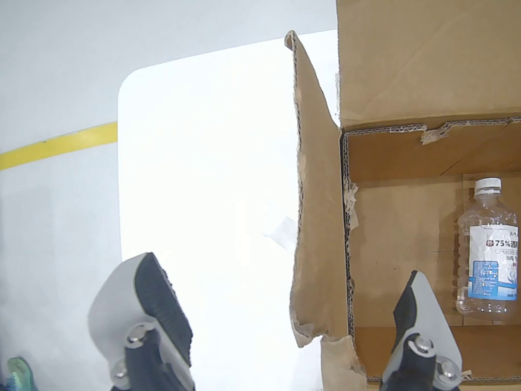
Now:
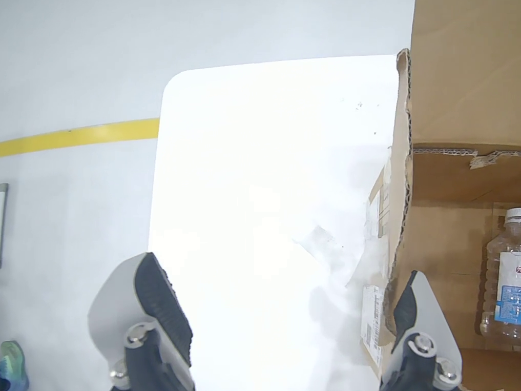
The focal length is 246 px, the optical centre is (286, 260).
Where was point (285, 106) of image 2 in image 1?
[241, 96]
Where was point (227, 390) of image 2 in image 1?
[215, 387]
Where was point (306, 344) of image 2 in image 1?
[285, 336]
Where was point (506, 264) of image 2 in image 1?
[476, 239]
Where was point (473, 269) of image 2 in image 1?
[445, 246]
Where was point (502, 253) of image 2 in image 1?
[471, 228]
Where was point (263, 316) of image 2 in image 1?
[241, 313]
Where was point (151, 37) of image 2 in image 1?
[114, 35]
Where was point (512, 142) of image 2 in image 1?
[462, 111]
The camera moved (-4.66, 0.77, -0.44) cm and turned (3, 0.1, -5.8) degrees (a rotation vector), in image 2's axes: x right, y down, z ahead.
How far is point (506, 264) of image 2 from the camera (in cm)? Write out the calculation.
Match in image 1: (476, 239)
Lens distortion: too large to triangulate
Estimated depth ≈ 30.3 cm
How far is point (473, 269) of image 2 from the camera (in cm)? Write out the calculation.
Match in image 1: (445, 246)
Lens distortion: too large to triangulate
Estimated depth ≈ 35.8 cm
